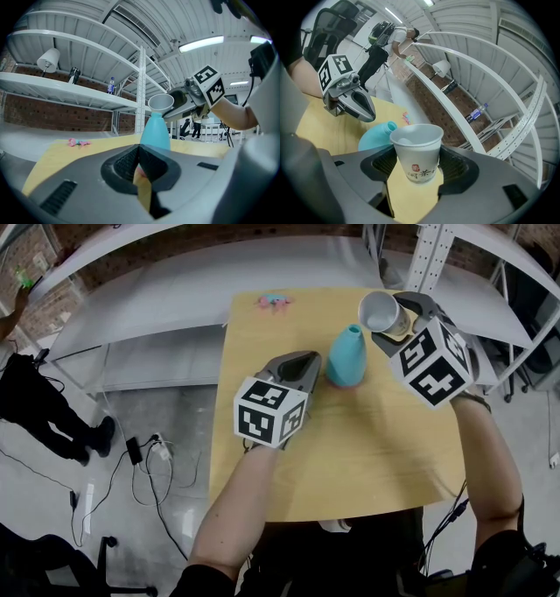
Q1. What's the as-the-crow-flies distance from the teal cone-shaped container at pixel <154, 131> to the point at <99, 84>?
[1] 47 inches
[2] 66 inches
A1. 1

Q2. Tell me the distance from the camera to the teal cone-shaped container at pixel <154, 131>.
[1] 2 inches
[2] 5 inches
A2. 2

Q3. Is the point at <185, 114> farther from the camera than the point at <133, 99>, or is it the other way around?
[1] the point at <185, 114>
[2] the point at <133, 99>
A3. 2

